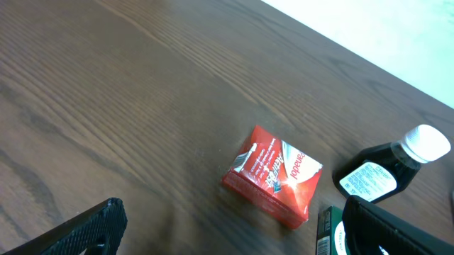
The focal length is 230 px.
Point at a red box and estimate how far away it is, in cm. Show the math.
Location: (273, 174)
Endpoints: (239, 155), (311, 199)
Apparent size = sqrt((311 - 239)**2 + (199 - 155)**2) = 84 px
True size ~ 8.0 cm
Depth = focal length * true size / apparent size = 230 * 8.0 / 84 = 21.9 cm
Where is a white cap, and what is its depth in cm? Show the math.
Location: (424, 144)
Endpoints: (412, 157), (438, 131)
Apparent size = sqrt((438 - 412)**2 + (157 - 131)**2) = 37 px
True size ~ 3.3 cm
Depth = focal length * true size / apparent size = 230 * 3.3 / 37 = 20.5 cm
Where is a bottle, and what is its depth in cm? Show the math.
Location: (376, 176)
Endpoints: (383, 144), (404, 189)
Apparent size = sqrt((404 - 383)**2 + (189 - 144)**2) = 50 px
True size ~ 4.9 cm
Depth = focal length * true size / apparent size = 230 * 4.9 / 50 = 22.5 cm
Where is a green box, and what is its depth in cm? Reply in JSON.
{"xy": [331, 244], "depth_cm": 20.3}
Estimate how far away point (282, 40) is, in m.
0.468
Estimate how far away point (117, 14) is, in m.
0.362
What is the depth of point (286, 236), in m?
0.220
